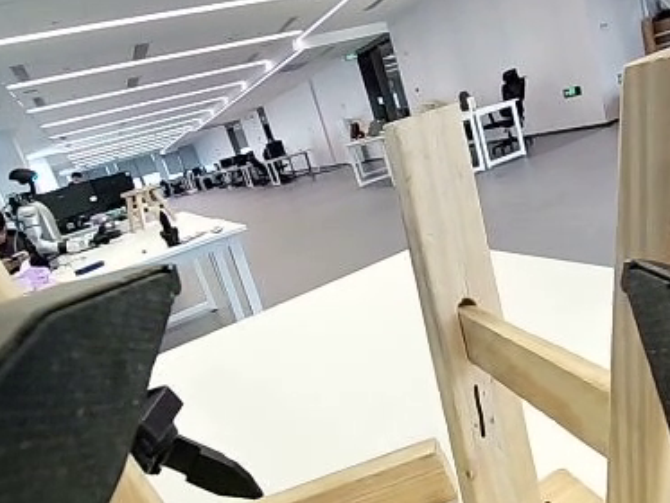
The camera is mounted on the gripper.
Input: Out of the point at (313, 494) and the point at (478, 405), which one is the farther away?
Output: the point at (313, 494)
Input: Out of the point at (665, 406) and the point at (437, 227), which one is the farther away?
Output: the point at (437, 227)
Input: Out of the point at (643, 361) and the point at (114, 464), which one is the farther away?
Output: the point at (643, 361)
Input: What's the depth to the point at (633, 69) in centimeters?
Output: 10 cm
